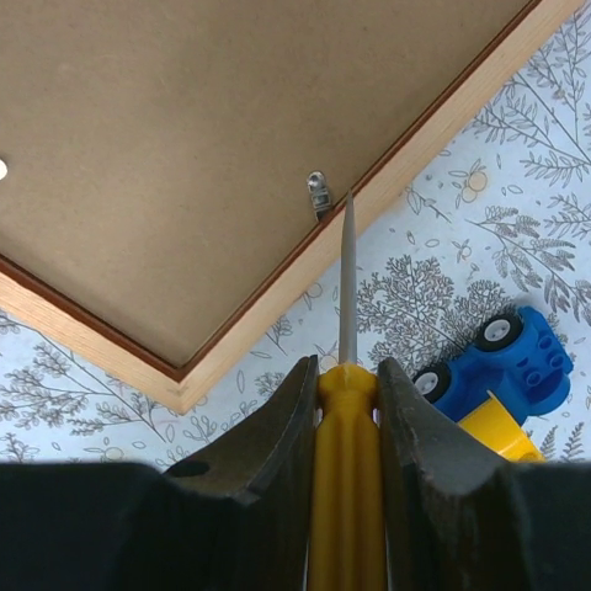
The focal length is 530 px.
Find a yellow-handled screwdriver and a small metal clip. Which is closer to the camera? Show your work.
Yellow-handled screwdriver: at (347, 528), depth ≈ 9.5 cm
Small metal clip: at (314, 181), depth ≈ 23.6 cm
Comparison: 9.5 < 23.6
Answer: yellow-handled screwdriver
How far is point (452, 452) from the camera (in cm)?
7.9
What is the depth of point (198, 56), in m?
0.21
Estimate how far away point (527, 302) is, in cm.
30.1
